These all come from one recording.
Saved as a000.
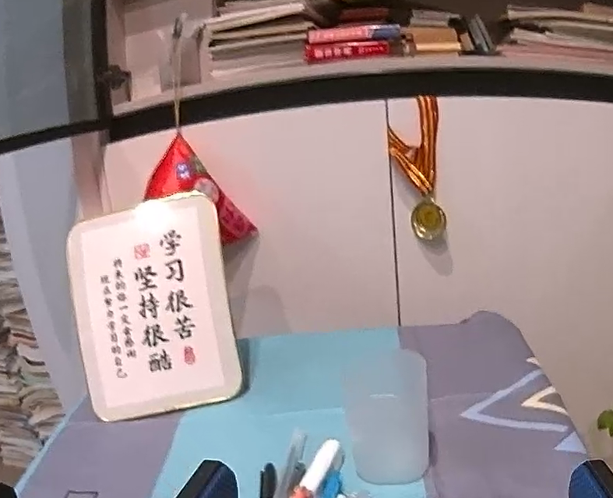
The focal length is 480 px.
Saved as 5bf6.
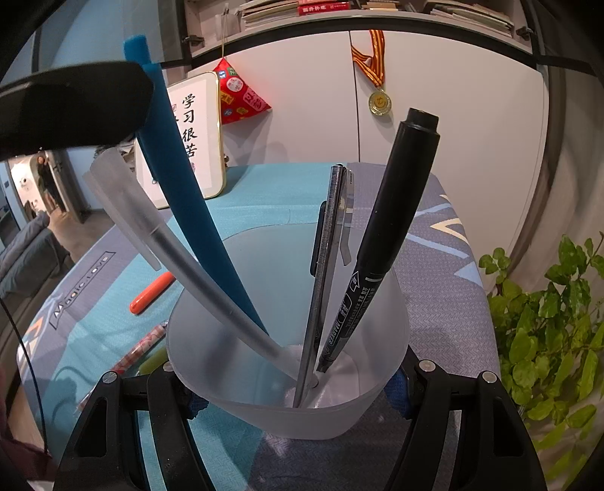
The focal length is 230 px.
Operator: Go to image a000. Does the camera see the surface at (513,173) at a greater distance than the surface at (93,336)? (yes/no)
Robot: Yes
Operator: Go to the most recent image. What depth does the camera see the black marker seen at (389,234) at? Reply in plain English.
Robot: 2.1 in or so.
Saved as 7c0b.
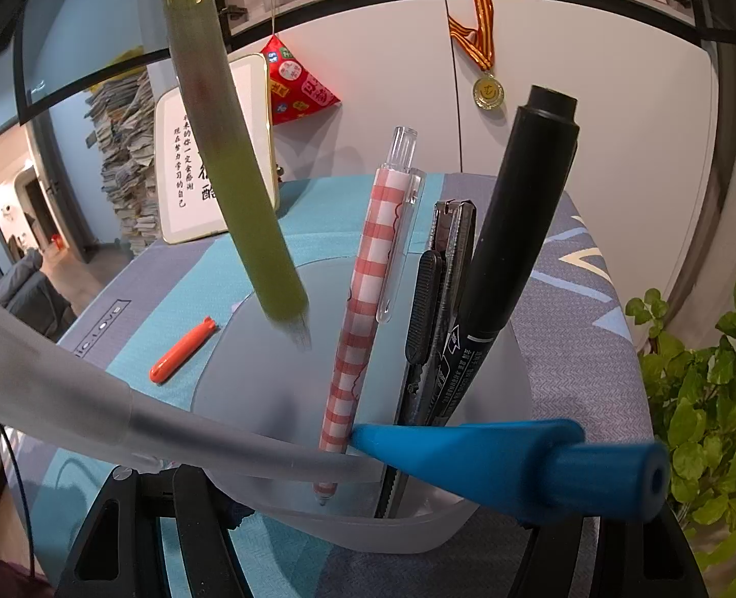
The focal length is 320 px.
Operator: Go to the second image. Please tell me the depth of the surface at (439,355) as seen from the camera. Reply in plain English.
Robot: Maybe 4.9 in.
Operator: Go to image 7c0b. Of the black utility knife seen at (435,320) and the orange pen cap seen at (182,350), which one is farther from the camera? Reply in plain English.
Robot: The orange pen cap is further away.
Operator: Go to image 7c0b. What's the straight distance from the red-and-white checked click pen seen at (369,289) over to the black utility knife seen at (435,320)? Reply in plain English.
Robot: It comes to 0.7 in.
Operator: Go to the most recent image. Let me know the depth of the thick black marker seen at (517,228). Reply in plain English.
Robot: Roughly 1.8 in.
